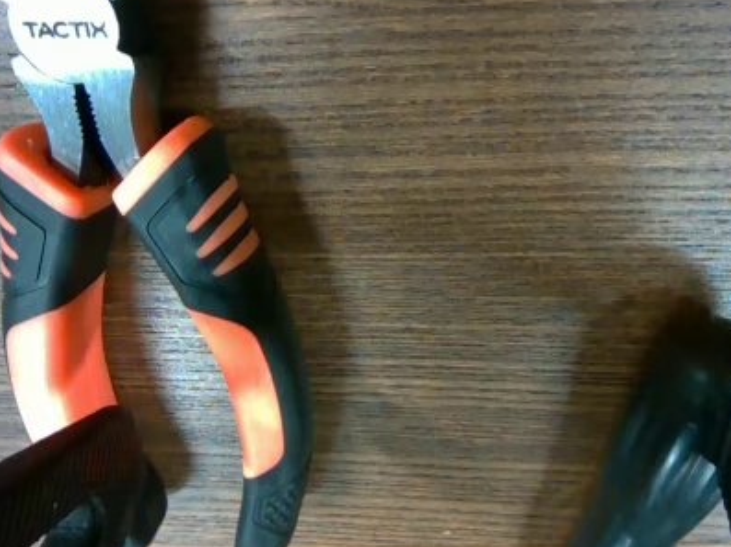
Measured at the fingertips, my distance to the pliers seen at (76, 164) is 6.9 cm.
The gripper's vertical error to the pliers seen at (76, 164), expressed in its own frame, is 4.1 cm up.
